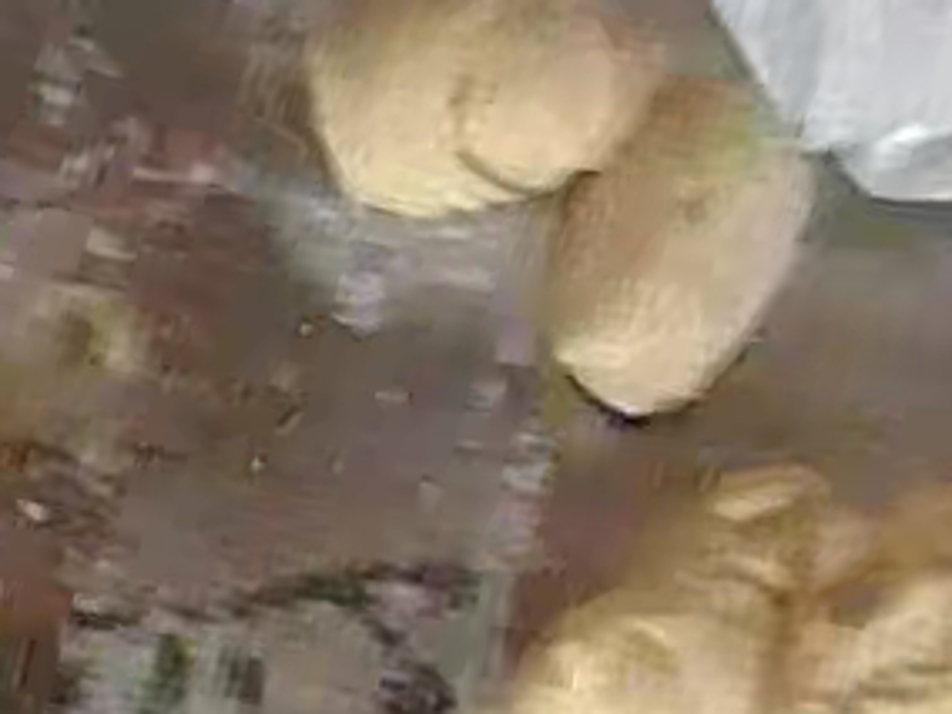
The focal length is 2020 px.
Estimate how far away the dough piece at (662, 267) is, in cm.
47.7
